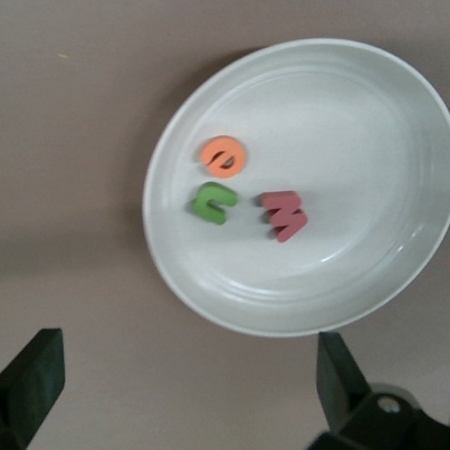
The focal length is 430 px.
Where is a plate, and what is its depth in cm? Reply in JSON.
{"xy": [421, 250], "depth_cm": 29.2}
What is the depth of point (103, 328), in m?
0.313
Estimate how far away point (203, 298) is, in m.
0.290
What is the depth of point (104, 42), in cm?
23.9
